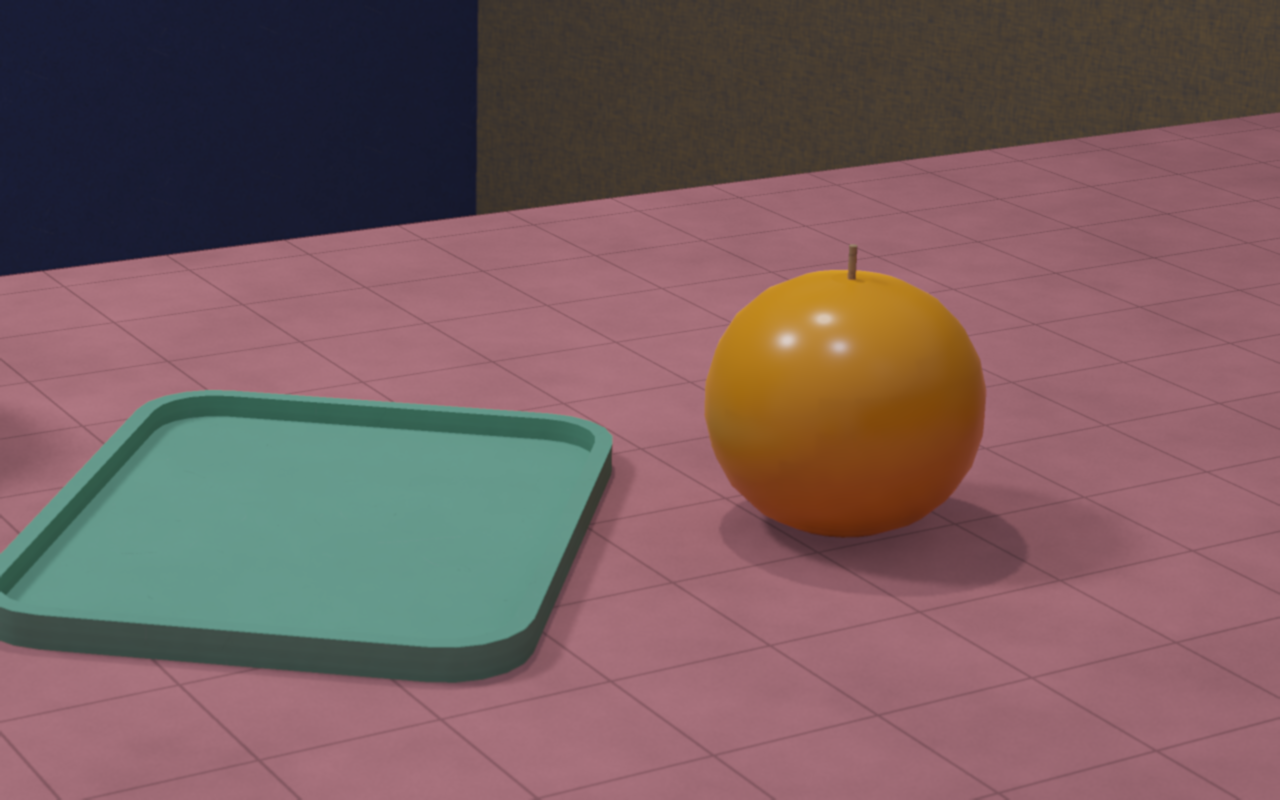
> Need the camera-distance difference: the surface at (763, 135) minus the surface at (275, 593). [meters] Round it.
3.09 meters
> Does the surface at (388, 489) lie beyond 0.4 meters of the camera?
yes
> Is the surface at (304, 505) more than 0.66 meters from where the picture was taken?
yes
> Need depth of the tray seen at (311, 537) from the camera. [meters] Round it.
0.85 meters
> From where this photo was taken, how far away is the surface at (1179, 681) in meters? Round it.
0.78 meters
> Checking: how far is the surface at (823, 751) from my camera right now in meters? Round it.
0.73 meters
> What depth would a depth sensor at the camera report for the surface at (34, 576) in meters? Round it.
0.82 meters
